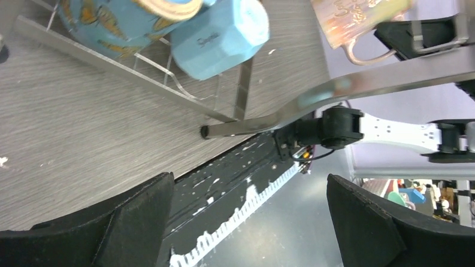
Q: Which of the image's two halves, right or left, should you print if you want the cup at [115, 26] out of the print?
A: right
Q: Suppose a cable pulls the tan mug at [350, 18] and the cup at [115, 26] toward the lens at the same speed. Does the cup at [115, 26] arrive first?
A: yes
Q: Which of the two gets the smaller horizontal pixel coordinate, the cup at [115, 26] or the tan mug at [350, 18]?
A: the cup
